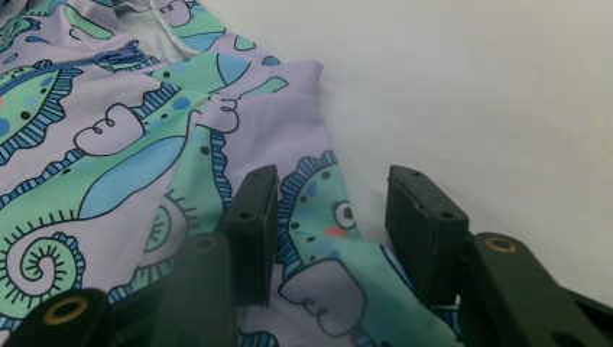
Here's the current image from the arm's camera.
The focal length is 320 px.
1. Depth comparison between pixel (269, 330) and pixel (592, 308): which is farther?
pixel (269, 330)
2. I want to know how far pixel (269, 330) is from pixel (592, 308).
7.0 centimeters
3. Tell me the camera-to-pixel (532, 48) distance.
14.6 centimeters
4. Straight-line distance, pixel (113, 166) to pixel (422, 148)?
11.4 centimeters
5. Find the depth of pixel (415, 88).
13.8 centimeters
